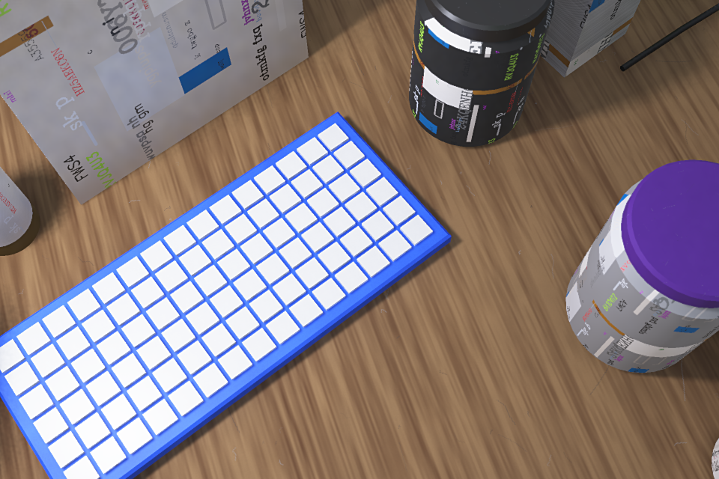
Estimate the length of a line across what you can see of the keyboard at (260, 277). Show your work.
True size ≈ 29.9 cm
Edge pixels: (24, 435), (402, 183)
Size in the image = √((402 - 24)² + (435 - 183)²) = 454 px
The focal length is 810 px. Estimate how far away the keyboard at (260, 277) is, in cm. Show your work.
Distance from the camera = focal length · true size / size in the image = 810 · 29.9 / 454 = 53.3 cm
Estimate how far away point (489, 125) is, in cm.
57.6
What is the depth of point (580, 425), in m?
0.523
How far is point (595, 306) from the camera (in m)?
0.491
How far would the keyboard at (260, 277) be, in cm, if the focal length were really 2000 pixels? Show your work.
Distance from the camera = focal length · true size / size in the image = 2000 · 29.9 / 454 = 131.7 cm
